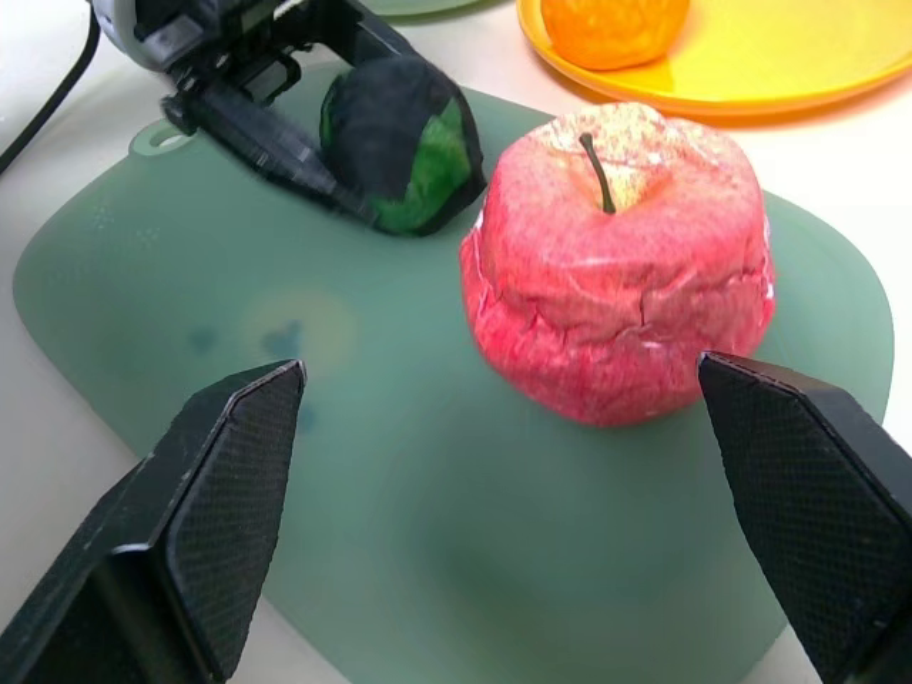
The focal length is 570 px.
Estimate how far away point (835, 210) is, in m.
0.20
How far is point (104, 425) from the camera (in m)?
0.18
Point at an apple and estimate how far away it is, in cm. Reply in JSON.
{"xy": [619, 287], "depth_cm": 11.3}
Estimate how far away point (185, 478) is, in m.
0.06
